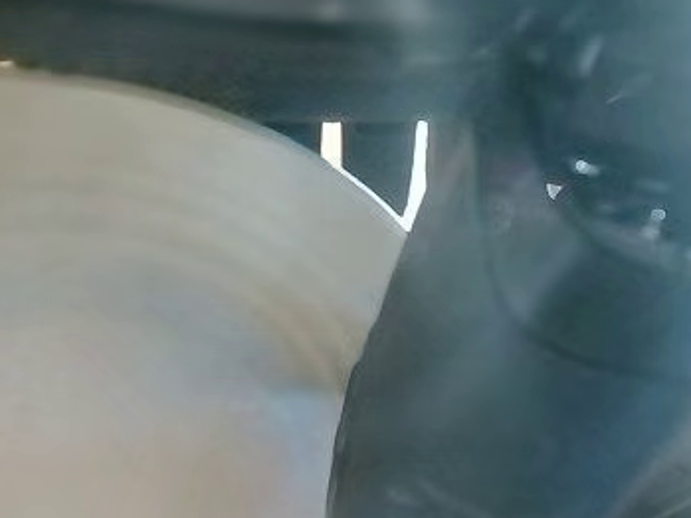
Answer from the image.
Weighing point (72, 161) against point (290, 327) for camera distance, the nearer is point (72, 161).
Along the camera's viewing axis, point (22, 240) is 86 mm out.
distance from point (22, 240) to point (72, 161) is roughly 15 mm
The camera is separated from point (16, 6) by 65 mm.
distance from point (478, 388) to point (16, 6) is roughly 64 mm
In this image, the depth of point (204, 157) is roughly 83 mm.
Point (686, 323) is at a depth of 56 mm.
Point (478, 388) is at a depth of 67 mm.
